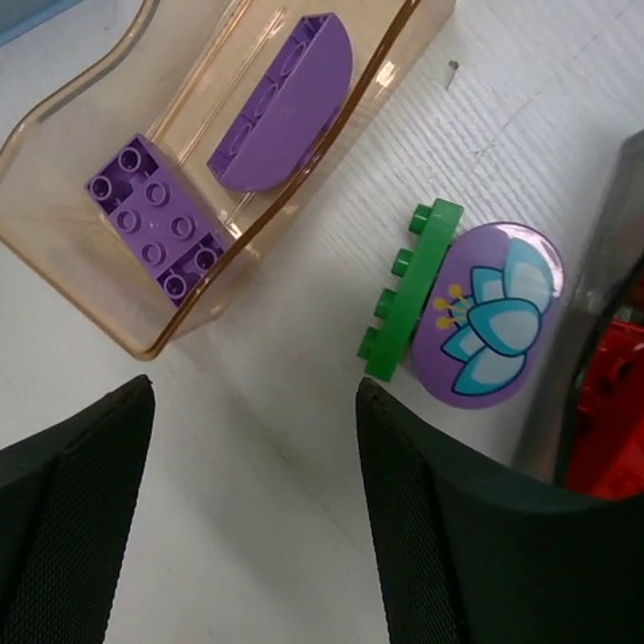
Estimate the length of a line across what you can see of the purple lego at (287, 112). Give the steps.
Actual span ≈ 6.1 cm
Edge pixels: (237, 189), (344, 28)
Span in pixels = sqrt((344 - 237)^2 + (189 - 28)^2) = 193 px
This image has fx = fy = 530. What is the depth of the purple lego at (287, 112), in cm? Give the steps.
Distance = focal length * actual span / span in pixels = 530 * 6.1 / 193 = 16.8 cm
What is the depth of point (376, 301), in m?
0.211
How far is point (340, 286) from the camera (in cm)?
21.3
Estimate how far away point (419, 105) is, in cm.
19.6
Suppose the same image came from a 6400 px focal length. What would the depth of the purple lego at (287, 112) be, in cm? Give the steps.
Distance = focal length * actual span / span in pixels = 6400 * 6.1 / 193 = 202.3 cm
